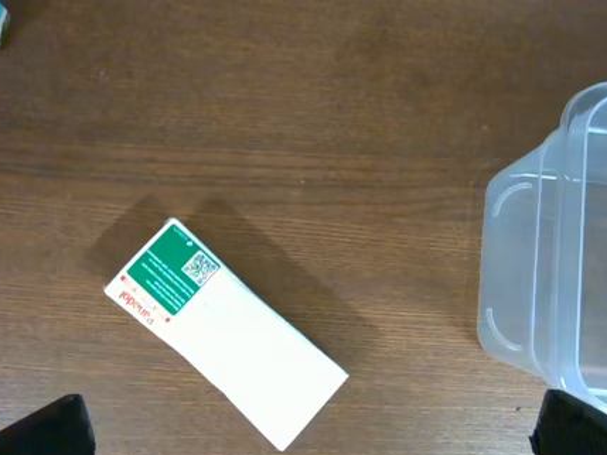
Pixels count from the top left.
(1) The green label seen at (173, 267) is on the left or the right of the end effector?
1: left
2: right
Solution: 1
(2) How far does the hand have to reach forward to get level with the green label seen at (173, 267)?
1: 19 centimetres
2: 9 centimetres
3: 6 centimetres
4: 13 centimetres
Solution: 4
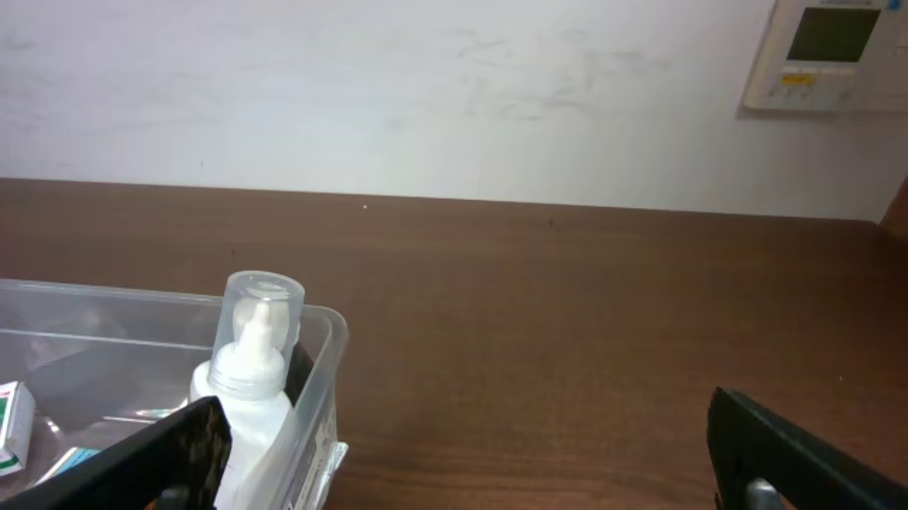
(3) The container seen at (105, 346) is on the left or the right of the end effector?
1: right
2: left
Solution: 2
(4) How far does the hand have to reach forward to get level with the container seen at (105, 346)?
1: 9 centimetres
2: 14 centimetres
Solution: 2
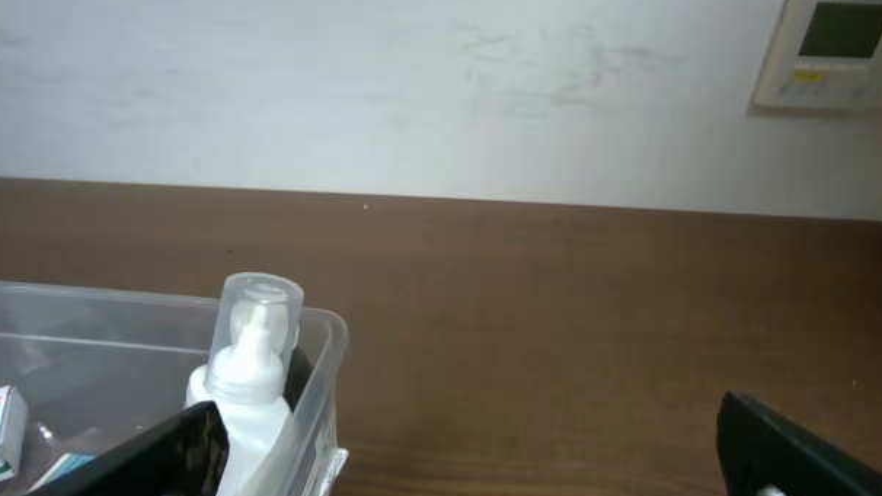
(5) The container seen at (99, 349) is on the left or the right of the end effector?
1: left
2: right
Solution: 1
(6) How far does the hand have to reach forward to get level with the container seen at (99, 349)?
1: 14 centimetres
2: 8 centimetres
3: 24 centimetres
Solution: 1
